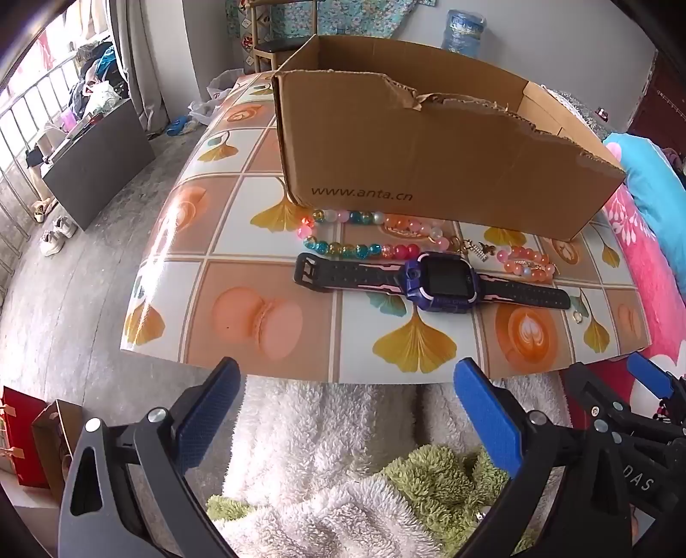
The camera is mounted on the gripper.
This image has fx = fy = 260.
Roughly how far is pixel x=507, y=196 from pixel x=299, y=138 in the actual scene?

165 millimeters

What is the distance between the camera and pixel x=267, y=132?

267 millimeters

How far does the camera sit from pixel x=198, y=293?

166 millimeters

